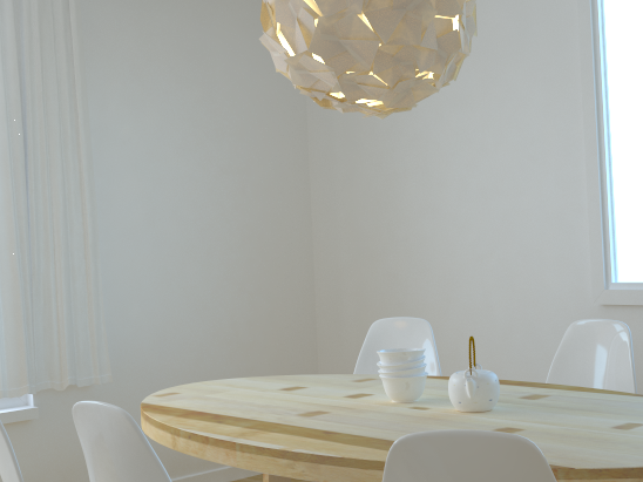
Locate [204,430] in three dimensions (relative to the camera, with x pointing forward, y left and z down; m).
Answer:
(2.86, 0.32, 0.52)

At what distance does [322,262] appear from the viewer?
19.1ft

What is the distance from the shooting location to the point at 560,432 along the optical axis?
101 inches

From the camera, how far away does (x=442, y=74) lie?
293 centimetres

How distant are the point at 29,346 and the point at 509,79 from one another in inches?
97.6

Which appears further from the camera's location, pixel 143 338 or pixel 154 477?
pixel 143 338

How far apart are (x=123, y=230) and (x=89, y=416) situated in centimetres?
283

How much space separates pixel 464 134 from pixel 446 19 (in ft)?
7.30

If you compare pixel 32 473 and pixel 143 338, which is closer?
pixel 32 473

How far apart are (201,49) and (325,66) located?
2719 mm

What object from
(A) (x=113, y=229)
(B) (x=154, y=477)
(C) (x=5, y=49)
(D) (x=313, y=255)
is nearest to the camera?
(B) (x=154, y=477)

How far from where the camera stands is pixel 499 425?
8.88 feet

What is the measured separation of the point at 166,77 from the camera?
5.28m

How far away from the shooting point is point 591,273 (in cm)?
444

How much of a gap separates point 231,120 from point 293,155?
454 mm

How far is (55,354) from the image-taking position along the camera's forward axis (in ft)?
15.5

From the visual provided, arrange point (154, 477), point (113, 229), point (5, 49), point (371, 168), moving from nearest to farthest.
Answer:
point (154, 477)
point (5, 49)
point (113, 229)
point (371, 168)

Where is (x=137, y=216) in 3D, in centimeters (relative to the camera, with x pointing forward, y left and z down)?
(515, 90, -12)

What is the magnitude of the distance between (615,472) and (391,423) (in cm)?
78

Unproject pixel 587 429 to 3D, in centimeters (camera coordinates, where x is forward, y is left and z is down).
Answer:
(258, -67, 47)

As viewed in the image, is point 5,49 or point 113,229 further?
point 113,229

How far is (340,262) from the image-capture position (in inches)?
225

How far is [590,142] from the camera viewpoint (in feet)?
14.5
